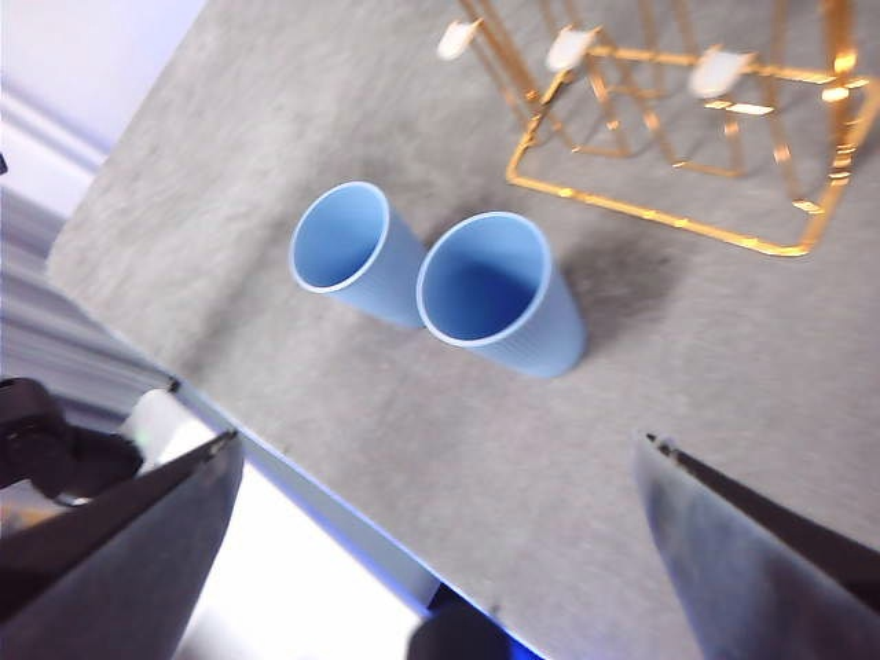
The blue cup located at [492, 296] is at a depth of 16.9 inches.
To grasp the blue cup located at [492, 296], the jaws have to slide right.
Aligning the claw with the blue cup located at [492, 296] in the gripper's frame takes 1.1 inches to the right and 2.5 inches down.
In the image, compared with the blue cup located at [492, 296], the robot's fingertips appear lower.
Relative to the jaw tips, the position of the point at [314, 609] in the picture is lower.
